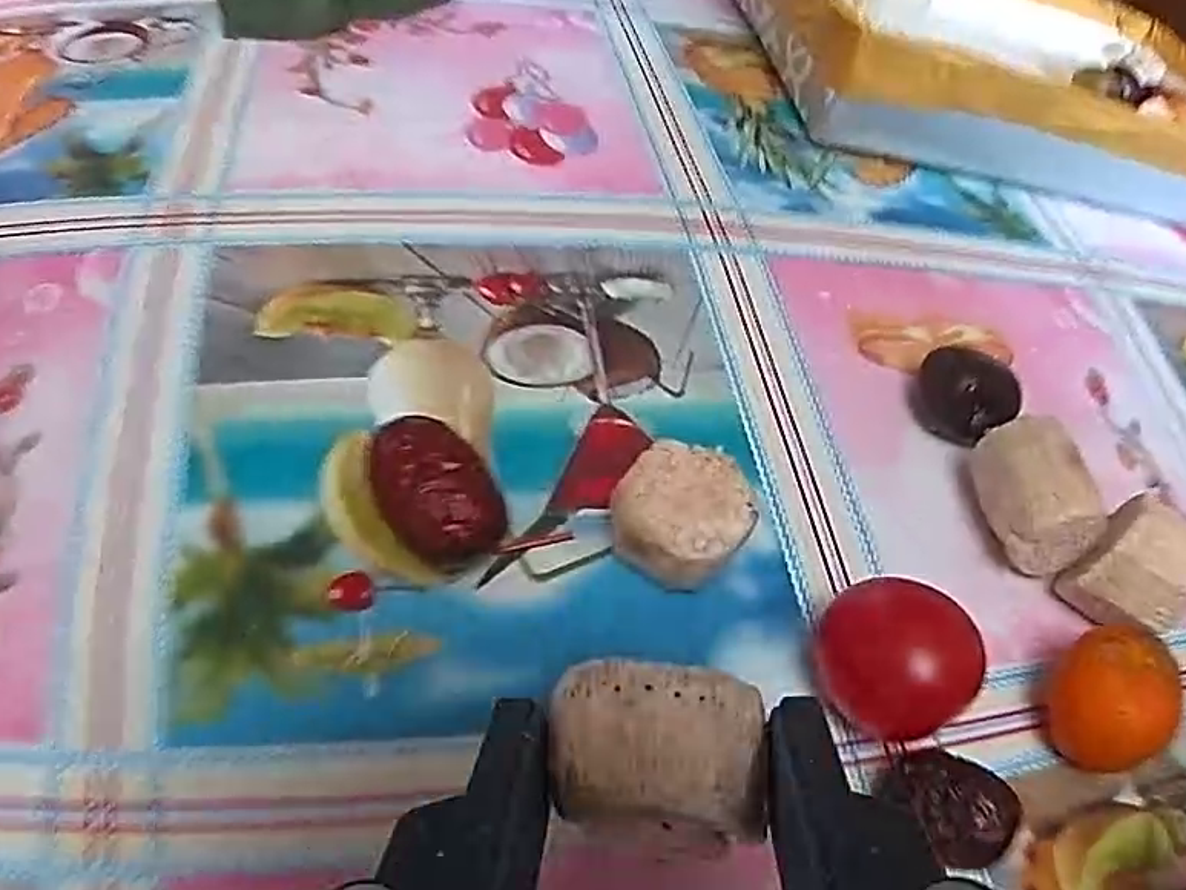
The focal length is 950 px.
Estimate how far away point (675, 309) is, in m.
0.235
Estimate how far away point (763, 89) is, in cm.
32.4
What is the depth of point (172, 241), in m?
0.208
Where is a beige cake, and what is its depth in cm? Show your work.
Pixel: (658, 768)
Edges: (646, 834), (665, 663)
Size in the image = √((665 − 646)² + (834 − 663)²) = 172 px
Real size ≈ 2.2 cm
Distance = focal length × real size ÷ size in the image = 950 × 2.2 ÷ 172 = 12.2 cm
